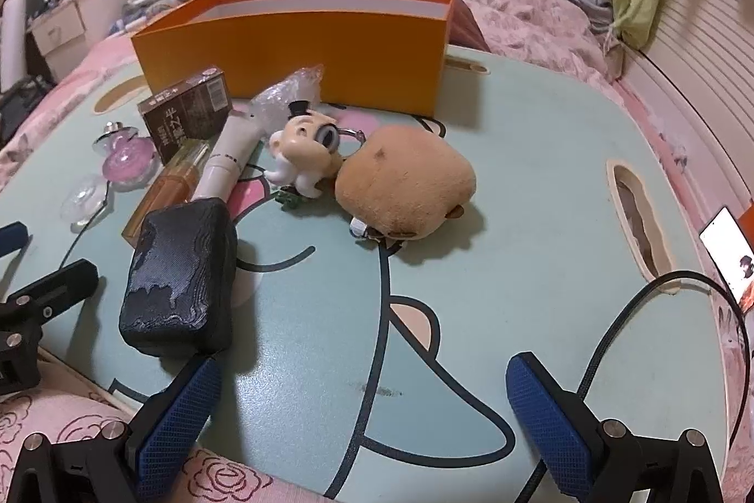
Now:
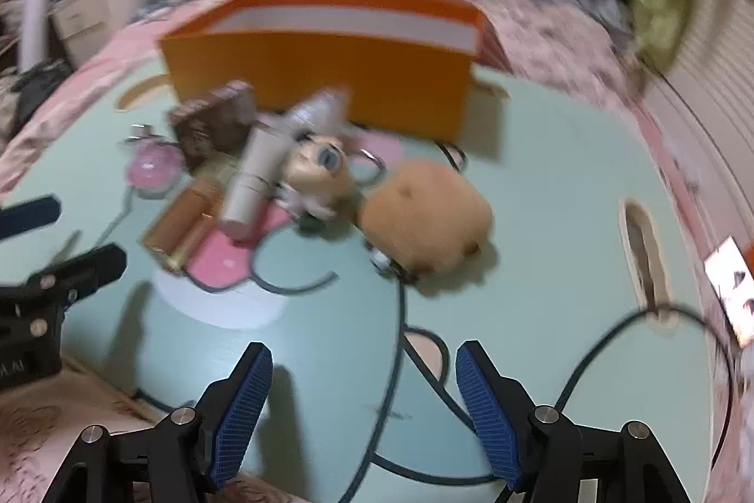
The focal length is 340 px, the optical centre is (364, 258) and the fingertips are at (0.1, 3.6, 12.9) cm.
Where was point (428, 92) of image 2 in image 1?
[404, 64]
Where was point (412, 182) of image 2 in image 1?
[386, 143]
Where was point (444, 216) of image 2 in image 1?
[422, 177]
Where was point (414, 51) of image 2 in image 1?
[388, 22]
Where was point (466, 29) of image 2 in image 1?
[440, 5]
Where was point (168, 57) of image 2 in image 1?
[142, 53]
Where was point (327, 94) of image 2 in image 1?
[301, 75]
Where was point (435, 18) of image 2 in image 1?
out of view
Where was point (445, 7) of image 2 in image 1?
out of view
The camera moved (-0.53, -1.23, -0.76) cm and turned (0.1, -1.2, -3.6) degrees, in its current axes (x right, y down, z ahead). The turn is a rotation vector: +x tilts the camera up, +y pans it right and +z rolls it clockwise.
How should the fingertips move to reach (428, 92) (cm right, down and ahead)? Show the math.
Same point in image 1: (404, 64)
Lens distortion: too large to triangulate
Depth ≈ 17.5 cm
Right of the camera ≈ 3.7 cm
Down from the camera ≈ -9.5 cm
From the fingertips = (right, down, depth) − fingertips = (3.7, -9.5, 17.5) − (0.1, 3.6, 12.9) = (3.6, -13.1, 4.6) cm
If I closed now, would that point be between the fingertips? no
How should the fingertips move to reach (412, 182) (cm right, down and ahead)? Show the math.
Same point in image 1: (386, 143)
Lens distortion: small
Without the rotation = (386, 143) rotated by (-0.1, 1.2, 3.6) degrees = (400, 145)
Parallax in y = 145 − 182 = -37 px
Pixels from centre = 145 − 258 = -113 px
Depth = (focal length × move down − pixels from centre × move ahead) ÷ parallax = (340 × (-1.23) − (-113) × (-0.76)) ÷ (-37) = (-418.2 − 85.88) ÷ (-37) = -504.08 ÷ (-37) = 13.6 cm
Right of the camera = (x − centre x) × depth ÷ focal length = (412 − 364) × 13.6 ÷ 340 = 1.9 cm
Down from the camera = (y − centre y) × depth ÷ focal length = (182 − 258) × 13.6 ÷ 340 = -3.0 cm
From the fingertips = (right, down, depth) − fingertips = (1.9, -3.0, 13.6) − (0.1, 3.6, 12.9) = (1.8, -6.6, 0.7) cm
If I closed now, would that point be between the fingertips? no
